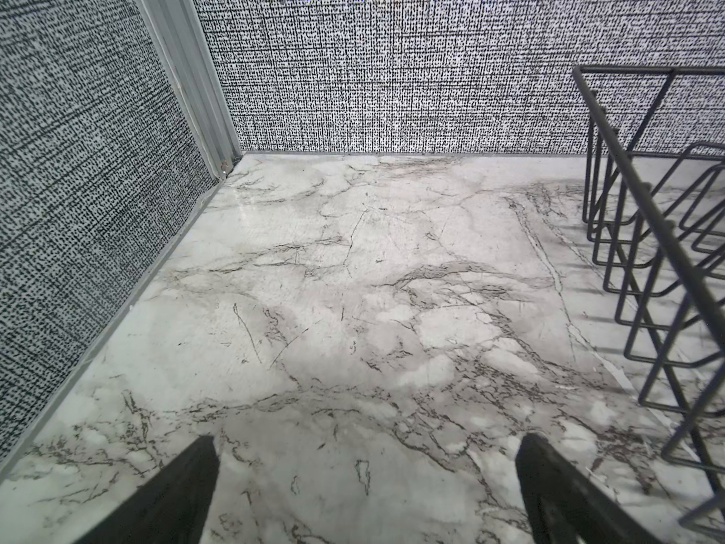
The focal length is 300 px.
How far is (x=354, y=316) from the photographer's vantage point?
0.237 metres

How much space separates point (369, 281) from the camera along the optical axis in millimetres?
259

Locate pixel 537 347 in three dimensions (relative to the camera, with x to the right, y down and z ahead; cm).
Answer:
(12.2, 4.9, 21.1)

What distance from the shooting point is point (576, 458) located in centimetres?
16.5

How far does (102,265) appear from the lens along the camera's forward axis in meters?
0.305

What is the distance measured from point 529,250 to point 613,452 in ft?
0.511

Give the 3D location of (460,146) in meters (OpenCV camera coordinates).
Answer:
(0.138, -0.164, 0.429)

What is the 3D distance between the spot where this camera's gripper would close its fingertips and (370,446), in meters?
0.093

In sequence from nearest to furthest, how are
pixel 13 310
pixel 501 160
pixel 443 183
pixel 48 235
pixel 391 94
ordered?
pixel 13 310 → pixel 48 235 → pixel 443 183 → pixel 501 160 → pixel 391 94

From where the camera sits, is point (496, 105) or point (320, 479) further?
point (496, 105)

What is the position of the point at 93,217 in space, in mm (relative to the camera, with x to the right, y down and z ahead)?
(-261, -49, 296)

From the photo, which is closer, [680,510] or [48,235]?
[680,510]

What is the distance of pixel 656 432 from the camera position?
171 millimetres

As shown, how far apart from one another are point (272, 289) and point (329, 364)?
0.283 ft

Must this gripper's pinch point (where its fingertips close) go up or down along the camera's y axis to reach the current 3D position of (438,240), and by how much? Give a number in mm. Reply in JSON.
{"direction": "up", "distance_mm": 80}

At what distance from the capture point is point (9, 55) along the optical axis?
0.769ft

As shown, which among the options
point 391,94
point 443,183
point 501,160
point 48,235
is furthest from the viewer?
point 391,94

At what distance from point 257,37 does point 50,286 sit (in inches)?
13.31

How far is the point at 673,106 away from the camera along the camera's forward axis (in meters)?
0.371

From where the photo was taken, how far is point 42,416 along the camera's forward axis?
0.822 ft

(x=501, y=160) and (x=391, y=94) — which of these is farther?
(x=391, y=94)

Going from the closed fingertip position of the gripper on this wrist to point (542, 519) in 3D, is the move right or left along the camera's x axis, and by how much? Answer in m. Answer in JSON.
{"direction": "right", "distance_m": 0.046}

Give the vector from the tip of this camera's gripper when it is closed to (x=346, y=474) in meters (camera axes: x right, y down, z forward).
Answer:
(-0.008, 0.053, 0.074)

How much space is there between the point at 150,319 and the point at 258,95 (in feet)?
1.055

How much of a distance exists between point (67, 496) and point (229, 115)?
42.9 centimetres

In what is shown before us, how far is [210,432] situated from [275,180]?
0.274 meters

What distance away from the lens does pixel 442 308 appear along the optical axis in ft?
0.775
